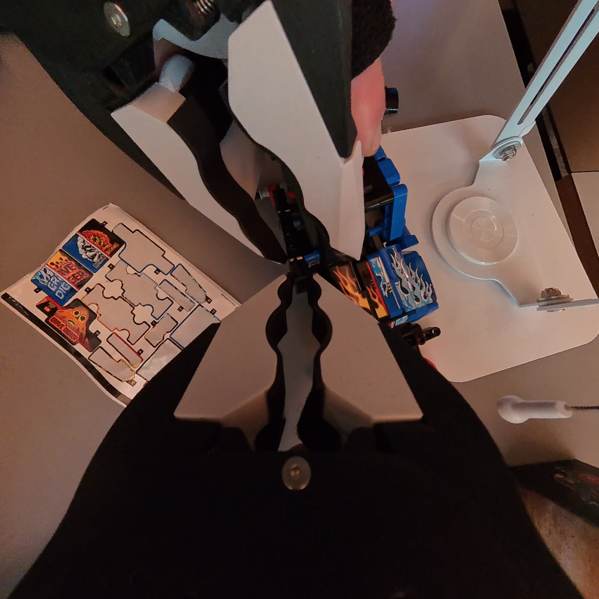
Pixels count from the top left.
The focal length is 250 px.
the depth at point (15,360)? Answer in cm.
Point (15,360) sits about 18.1 cm away.
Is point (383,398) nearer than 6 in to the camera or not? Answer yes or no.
Yes.
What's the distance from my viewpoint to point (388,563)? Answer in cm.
Looks like 3.9 cm.
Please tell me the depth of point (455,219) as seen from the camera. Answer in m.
About 0.214 m.
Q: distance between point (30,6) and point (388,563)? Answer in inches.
About 5.7 in, straight-line.
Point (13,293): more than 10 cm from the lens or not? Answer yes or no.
Yes.
